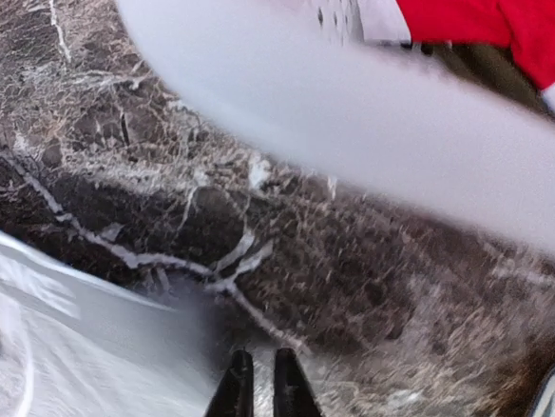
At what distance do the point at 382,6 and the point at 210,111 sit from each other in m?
0.086

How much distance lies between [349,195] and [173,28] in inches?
4.52

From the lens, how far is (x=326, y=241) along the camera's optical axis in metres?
0.130

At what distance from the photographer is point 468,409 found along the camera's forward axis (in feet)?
0.390

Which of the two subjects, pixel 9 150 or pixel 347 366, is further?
pixel 9 150

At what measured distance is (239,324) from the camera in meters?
0.131

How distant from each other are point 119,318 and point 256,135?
0.106 meters

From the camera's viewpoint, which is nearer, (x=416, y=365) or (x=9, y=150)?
(x=416, y=365)

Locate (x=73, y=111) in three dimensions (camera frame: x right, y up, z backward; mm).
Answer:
(-108, 52, -145)

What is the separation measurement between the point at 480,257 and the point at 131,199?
15.9 cm

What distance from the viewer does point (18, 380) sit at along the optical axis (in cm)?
14.0

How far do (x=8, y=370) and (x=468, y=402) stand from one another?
267 mm

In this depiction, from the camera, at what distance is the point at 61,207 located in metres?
0.142

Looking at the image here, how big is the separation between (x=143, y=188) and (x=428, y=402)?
6.46 inches

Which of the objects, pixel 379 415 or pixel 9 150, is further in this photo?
pixel 9 150

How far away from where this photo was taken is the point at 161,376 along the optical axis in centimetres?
13.3

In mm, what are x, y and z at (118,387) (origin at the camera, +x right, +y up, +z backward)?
(-80, -91, -134)

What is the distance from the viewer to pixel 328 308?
0.422 feet

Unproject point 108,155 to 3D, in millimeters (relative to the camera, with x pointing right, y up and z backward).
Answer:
(-81, 26, -141)

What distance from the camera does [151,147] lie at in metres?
0.139

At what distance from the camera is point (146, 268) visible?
0.447 feet
